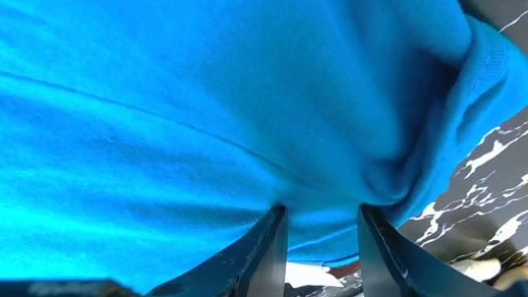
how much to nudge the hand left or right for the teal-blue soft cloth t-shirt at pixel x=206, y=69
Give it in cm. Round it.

For the teal-blue soft cloth t-shirt: 3 cm left.

